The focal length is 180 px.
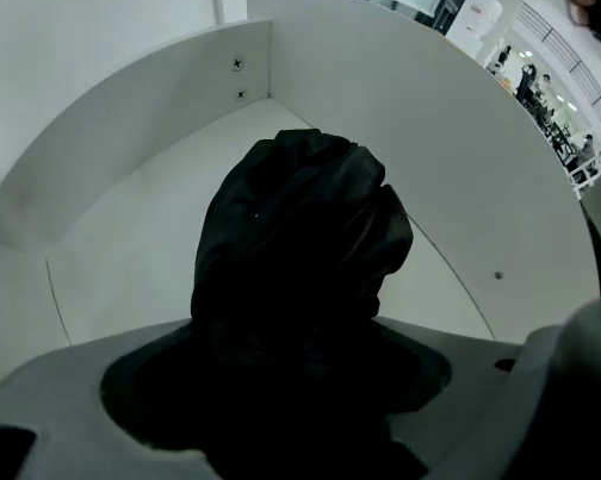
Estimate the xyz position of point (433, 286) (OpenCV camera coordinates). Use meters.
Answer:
(0.269, 0.095, 0.321)

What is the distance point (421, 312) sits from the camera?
303mm

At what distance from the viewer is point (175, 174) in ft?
1.156

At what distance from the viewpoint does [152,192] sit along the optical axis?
13.04 inches

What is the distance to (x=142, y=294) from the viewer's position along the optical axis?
24.5 centimetres

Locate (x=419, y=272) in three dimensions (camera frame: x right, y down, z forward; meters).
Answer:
(0.239, 0.066, 0.331)

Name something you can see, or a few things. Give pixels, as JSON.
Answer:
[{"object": "umbrella", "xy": [297, 230]}]

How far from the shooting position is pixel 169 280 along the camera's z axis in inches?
10.25

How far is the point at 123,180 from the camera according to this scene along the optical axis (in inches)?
13.54

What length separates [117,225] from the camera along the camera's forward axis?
28.8cm

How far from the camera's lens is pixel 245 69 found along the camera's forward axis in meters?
0.365
